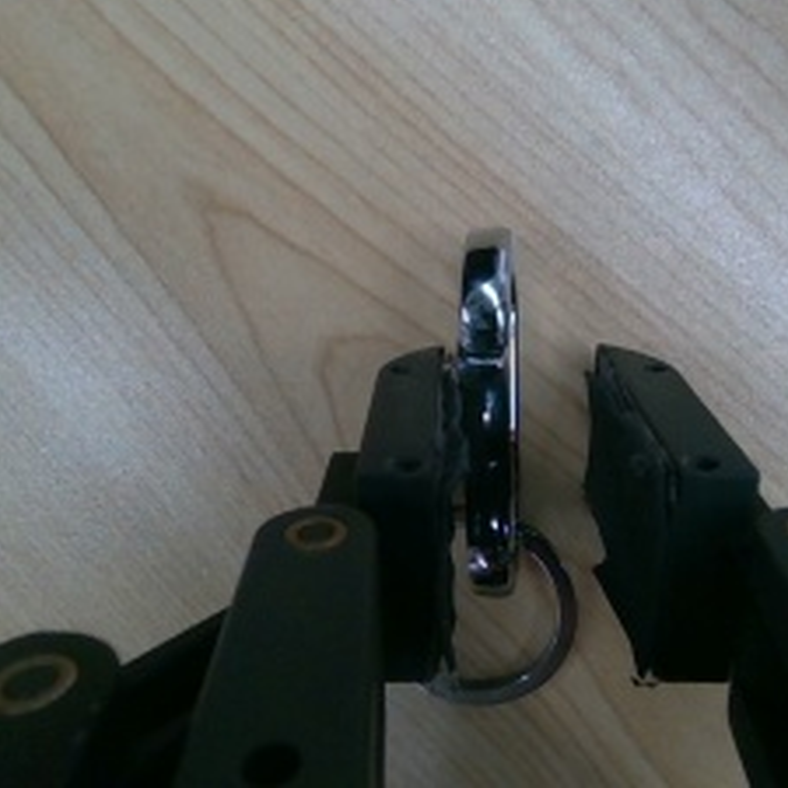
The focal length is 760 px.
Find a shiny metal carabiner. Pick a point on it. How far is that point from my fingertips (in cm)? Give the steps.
Where the fingertips would meet: pixel (517, 411), depth: about 11.2 cm
Shiny metal carabiner: pixel (492, 408), depth: about 8.2 cm
Forward = object depth - fingertip depth = 8.2 - 11.2 = -3.0 cm
Right of the fingertips: about -0.5 cm
Down from the fingertips: about -0.2 cm
Distance = sqrt(forward^2 + right^2 + down^2) = sqrt((-3.0)^2 + (-0.5)^2 + (-0.2)^2) = 3.0 cm
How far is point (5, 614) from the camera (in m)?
0.119
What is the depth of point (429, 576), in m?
0.074
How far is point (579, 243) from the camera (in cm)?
11.1
